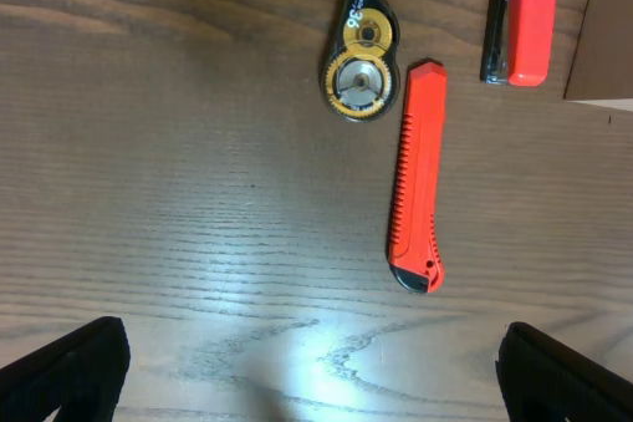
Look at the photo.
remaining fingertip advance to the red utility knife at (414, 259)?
15.0 cm
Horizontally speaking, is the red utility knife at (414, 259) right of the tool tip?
yes
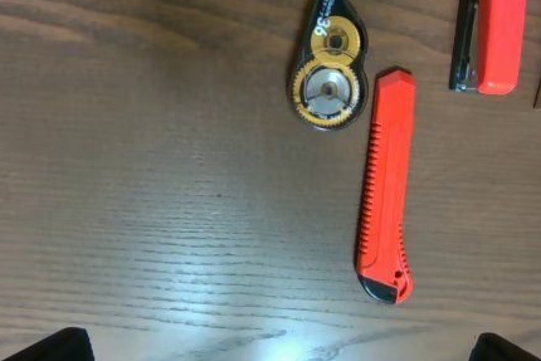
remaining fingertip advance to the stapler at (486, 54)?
16.4 cm
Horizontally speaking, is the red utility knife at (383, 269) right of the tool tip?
yes
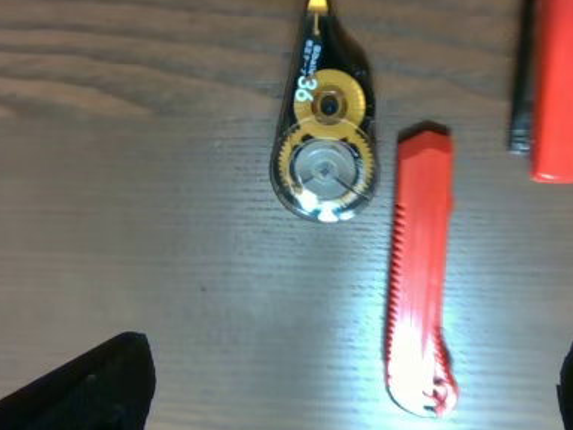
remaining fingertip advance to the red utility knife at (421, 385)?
10.5 cm
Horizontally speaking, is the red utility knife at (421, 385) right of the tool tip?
yes
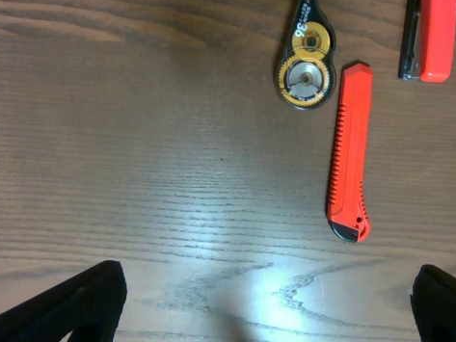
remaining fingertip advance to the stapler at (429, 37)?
16.5 cm
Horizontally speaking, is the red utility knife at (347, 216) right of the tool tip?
yes
